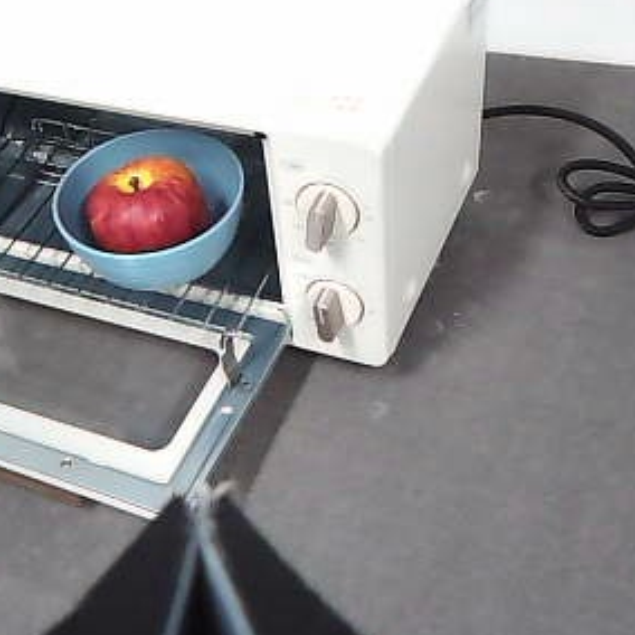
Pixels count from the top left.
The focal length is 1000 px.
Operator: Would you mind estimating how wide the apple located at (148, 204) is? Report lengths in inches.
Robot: about 2.8 inches
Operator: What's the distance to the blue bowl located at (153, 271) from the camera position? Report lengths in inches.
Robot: about 23.9 inches
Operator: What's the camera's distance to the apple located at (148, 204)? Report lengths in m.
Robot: about 0.593 metres
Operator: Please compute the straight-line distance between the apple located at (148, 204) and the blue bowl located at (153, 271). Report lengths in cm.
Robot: about 4.1 centimetres
